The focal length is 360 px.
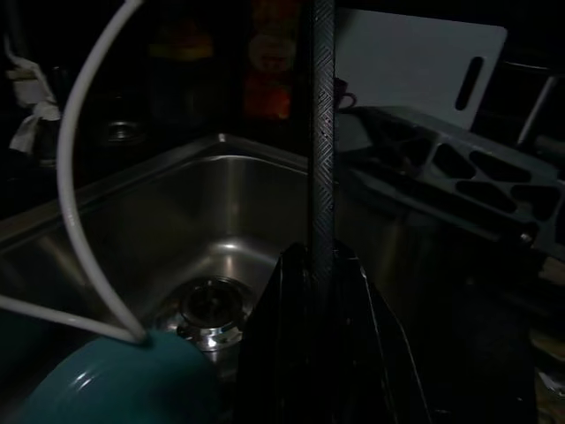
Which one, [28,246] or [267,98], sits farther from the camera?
[267,98]

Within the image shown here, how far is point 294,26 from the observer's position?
1.855 ft

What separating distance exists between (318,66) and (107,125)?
499mm

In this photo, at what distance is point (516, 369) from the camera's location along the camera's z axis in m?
0.233

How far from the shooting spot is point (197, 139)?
0.551m

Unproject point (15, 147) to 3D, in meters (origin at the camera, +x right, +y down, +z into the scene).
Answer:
(-0.296, -0.069, 0.394)

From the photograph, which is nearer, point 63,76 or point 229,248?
point 63,76

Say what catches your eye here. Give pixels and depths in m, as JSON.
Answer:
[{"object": "bowl", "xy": [107, 383], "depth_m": 0.386}]

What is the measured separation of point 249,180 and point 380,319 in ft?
1.585

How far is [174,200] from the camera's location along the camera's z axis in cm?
48.6

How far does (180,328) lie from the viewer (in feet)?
1.490

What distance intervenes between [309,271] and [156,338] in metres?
0.400

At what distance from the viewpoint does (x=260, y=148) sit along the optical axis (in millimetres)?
537

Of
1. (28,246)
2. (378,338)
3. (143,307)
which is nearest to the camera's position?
(378,338)

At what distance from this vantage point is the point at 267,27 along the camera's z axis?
0.561m

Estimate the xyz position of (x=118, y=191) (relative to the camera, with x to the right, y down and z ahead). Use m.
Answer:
(-0.188, -0.022, 0.408)

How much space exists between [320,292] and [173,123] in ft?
1.711

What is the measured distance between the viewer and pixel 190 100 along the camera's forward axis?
1.738 feet
